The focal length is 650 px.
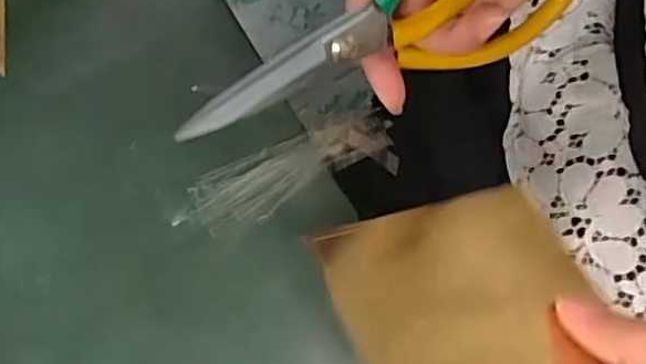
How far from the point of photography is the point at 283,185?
286 mm

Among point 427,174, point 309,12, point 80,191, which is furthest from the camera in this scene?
point 309,12

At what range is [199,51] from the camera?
293mm

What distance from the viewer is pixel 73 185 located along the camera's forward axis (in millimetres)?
278

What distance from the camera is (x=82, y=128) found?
0.940 ft

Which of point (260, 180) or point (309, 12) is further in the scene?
point (309, 12)

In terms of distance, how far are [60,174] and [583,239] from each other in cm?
26.6

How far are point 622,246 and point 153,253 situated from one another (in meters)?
0.236

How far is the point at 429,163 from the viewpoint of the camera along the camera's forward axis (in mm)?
405

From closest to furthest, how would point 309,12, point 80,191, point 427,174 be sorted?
point 80,191 < point 427,174 < point 309,12

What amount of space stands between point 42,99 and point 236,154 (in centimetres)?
9.2

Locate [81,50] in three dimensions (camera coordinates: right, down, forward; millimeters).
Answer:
(-113, -61, 295)

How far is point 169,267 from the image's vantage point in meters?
0.275

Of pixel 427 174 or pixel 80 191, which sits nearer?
pixel 80 191

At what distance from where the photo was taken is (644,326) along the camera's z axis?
0.210m

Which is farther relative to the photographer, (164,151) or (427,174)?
(427,174)

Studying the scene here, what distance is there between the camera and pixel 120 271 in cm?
27.1

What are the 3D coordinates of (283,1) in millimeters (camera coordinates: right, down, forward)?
(-69, -306, 1091)

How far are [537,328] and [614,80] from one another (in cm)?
13.8

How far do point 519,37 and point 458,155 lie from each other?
0.113 metres

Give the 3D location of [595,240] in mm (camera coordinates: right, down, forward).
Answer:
(142, 30, 350)

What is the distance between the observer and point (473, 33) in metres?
0.268
